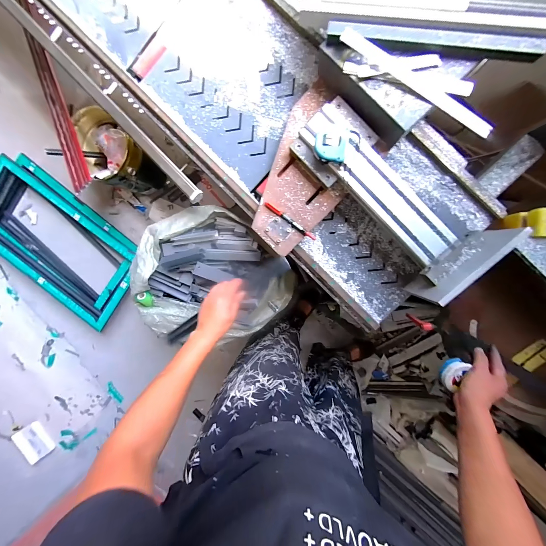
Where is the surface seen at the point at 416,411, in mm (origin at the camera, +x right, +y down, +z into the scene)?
(727, 701, 1225)

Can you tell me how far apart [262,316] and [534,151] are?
30.46 inches

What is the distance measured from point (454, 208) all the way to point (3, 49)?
93.40 inches

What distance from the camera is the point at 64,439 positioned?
156.0 cm

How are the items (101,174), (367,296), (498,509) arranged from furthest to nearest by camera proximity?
(101,174) > (367,296) > (498,509)

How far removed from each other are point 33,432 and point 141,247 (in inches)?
69.17

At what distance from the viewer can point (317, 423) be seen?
45.6 centimetres

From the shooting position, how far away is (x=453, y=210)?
21.93 inches

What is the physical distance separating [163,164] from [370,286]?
602mm

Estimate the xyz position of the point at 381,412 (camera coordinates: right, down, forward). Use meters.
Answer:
(0.586, 0.750, 1.299)

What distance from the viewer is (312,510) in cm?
20.0

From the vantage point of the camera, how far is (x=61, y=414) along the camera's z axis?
1.56 metres

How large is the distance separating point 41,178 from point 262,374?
5.507 feet

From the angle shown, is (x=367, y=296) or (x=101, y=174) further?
(x=101, y=174)

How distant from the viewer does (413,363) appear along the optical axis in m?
1.24

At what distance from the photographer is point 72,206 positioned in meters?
1.32

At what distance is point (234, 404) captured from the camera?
45.4cm

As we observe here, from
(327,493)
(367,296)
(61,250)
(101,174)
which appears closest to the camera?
(327,493)

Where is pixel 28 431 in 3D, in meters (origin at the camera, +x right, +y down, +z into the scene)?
(-1.549, 1.007, 1.533)

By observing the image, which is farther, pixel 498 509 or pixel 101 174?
pixel 101 174

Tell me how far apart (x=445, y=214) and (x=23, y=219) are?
2.08m

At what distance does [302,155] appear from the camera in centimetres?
50.7

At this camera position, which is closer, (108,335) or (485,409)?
(485,409)
